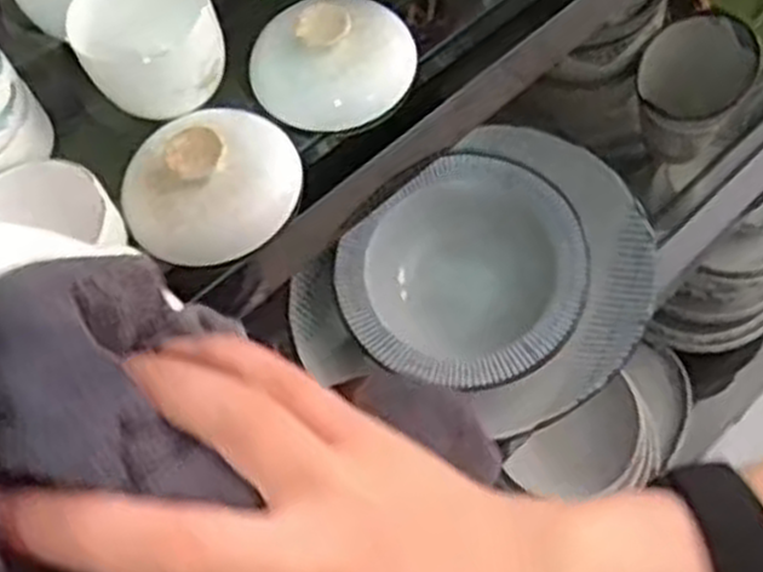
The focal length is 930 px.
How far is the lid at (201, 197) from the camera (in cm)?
48.9
